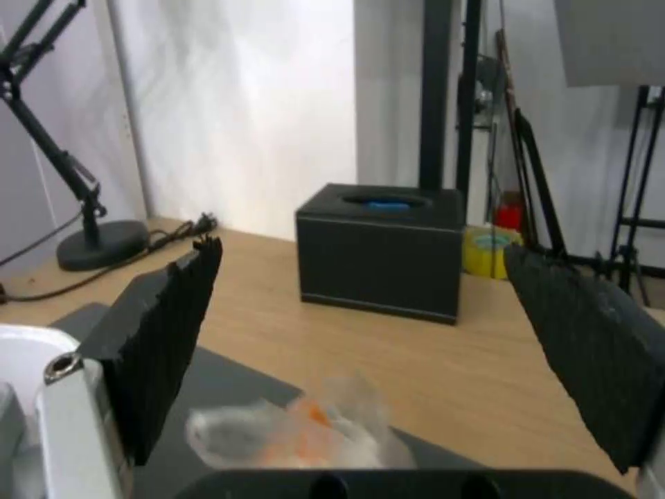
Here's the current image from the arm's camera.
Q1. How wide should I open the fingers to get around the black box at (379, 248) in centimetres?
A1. Maybe 19.8 cm.

